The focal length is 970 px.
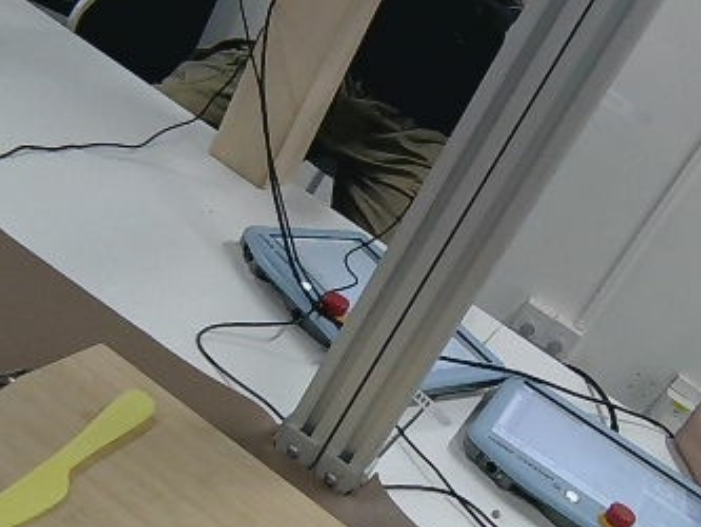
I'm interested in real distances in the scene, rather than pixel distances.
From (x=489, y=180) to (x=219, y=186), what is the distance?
2.485 feet

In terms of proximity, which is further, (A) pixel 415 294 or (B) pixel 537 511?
(B) pixel 537 511

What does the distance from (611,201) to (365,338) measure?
1.951m

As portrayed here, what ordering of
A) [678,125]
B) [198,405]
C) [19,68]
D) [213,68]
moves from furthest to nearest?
[678,125], [213,68], [19,68], [198,405]

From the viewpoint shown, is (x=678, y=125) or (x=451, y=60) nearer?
(x=451, y=60)

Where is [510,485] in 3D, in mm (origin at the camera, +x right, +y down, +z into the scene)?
(161, 223, 958)

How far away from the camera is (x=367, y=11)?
4.250 feet

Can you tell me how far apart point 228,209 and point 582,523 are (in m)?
0.584

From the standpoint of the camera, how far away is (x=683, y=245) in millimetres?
2407

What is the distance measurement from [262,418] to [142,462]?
0.127m

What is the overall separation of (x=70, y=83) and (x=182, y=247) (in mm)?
384

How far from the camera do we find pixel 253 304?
3.459ft

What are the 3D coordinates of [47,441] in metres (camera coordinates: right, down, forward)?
(-0.169, 0.100, 0.549)

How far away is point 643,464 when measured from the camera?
1.091 meters

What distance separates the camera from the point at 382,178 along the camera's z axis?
5.239 feet

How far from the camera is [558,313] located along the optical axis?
8.438 ft

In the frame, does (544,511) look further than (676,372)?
No

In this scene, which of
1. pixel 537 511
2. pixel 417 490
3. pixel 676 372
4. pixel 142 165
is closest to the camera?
pixel 417 490

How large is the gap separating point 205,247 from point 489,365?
35.1cm

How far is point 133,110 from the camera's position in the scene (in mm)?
1369

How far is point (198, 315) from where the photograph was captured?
983 mm

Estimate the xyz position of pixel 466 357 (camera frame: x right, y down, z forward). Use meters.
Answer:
(0.133, 0.108, 1.111)

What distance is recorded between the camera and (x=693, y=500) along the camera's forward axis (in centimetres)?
107.1
